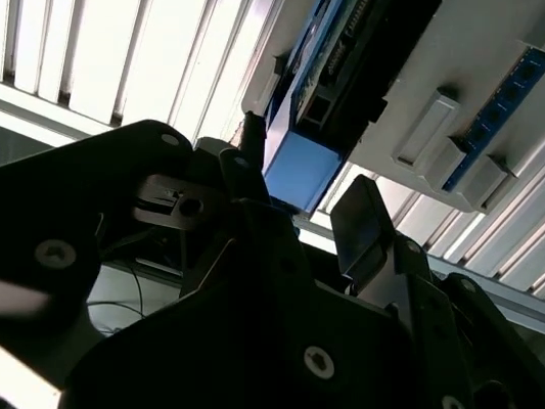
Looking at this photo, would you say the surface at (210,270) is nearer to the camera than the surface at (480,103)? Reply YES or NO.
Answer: YES
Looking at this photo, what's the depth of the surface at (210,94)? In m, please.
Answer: 0.288m
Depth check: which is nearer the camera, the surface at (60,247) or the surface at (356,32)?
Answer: the surface at (60,247)
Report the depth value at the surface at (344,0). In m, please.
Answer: 0.140m
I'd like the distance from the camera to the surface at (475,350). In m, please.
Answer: 0.097m
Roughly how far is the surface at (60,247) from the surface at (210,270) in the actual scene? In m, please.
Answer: 0.035m
